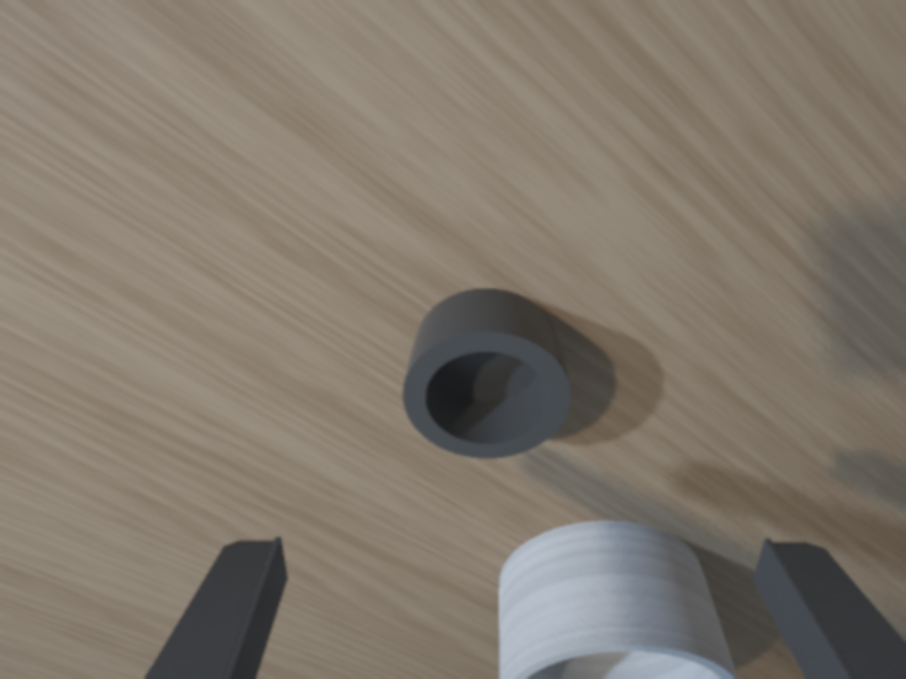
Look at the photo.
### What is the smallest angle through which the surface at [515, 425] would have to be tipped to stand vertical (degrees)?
2 deg

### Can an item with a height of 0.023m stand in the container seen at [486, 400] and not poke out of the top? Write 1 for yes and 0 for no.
0

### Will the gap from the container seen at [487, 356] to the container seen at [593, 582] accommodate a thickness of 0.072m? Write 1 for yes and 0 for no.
0

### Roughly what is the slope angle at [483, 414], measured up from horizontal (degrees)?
87 deg

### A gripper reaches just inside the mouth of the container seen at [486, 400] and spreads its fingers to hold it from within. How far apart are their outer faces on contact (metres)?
0.023m

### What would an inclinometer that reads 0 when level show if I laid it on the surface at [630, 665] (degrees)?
89 deg

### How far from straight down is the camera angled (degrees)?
36 deg

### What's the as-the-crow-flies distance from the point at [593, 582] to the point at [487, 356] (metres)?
0.063m

